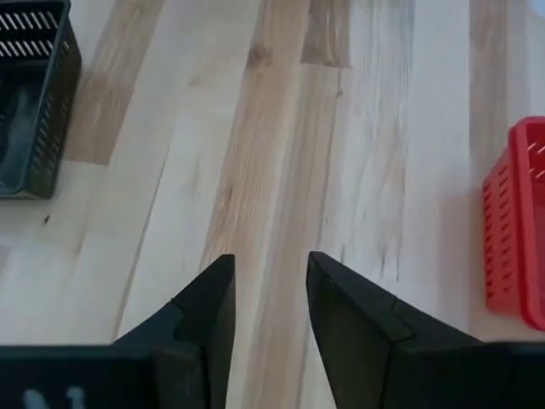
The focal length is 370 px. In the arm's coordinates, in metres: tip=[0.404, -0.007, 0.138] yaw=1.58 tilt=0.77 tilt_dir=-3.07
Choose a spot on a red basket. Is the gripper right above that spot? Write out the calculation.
Red basket: pixel (541, 180)
Spot straight below the gripper: (266, 325)
Offset right in the image ≈ 0.184 m
Offset up in the image ≈ 0.089 m
Image right, in the arm's axes = (cos(yaw), sin(yaw)) = (cos(1.58), sin(1.58)) = (-0.009, 1.000)
Image up, in the arm's axes = (-sin(yaw), cos(yaw)) = (-1.000, -0.009)
Move = offset right · image right + offset up · image up = 0.184 · (-0.009, 1.000) + 0.089 · (-1.000, -0.009) = (-0.091, 0.183) m
New position = tip + move = (0.404, -0.007) + (-0.091, 0.183) = (0.313, 0.176) m
Distance to move = √((-0.091)² + 0.183²) = 0.204 m
Lined up (within 0.02 m)? 0.204 ≥ 0.02, so no
